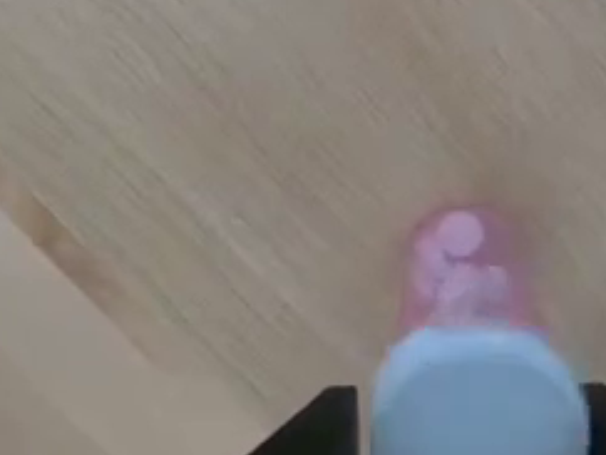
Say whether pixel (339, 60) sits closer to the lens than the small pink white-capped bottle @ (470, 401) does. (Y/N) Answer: N
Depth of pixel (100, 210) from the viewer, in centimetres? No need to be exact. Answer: Roughly 32 centimetres
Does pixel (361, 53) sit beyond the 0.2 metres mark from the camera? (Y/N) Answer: N
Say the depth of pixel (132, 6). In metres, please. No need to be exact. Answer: Roughly 0.30 metres
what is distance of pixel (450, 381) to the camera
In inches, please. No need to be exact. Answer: Roughly 4 inches
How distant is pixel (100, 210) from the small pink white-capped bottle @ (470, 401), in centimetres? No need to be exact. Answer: Roughly 25 centimetres
